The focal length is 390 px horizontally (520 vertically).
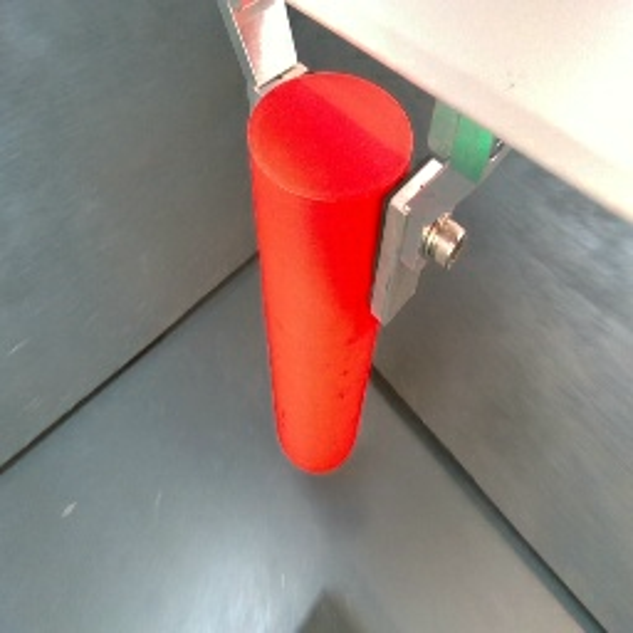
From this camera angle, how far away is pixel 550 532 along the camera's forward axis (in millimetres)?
252

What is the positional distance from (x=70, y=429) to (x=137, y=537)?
0.090 m

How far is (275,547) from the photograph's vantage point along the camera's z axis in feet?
0.876

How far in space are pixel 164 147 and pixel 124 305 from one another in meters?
0.104

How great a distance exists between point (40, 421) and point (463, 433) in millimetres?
316

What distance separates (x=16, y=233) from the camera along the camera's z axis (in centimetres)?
27.5

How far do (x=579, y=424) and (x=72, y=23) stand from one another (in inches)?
16.11

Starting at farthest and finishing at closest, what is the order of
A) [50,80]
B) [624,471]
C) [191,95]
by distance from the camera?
[191,95], [50,80], [624,471]

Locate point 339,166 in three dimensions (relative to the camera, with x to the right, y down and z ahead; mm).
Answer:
(9, -34, 115)

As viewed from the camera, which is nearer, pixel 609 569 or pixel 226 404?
pixel 609 569

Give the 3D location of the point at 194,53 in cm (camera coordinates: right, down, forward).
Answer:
(-9.8, -17.0, 32.7)

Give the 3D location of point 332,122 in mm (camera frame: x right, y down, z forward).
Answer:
(8, -48, 126)

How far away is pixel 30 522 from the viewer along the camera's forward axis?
0.894ft

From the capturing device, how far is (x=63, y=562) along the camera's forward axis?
0.262 meters

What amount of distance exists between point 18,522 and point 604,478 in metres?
0.393

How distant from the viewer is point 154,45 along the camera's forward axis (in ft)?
1.020

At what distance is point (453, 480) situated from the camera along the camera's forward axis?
287 millimetres

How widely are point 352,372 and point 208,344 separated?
0.195 metres

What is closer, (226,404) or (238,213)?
(226,404)

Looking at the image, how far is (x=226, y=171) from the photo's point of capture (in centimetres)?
34.9

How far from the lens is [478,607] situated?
252 millimetres

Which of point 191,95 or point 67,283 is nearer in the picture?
point 67,283

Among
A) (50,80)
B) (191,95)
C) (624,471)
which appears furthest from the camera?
(191,95)
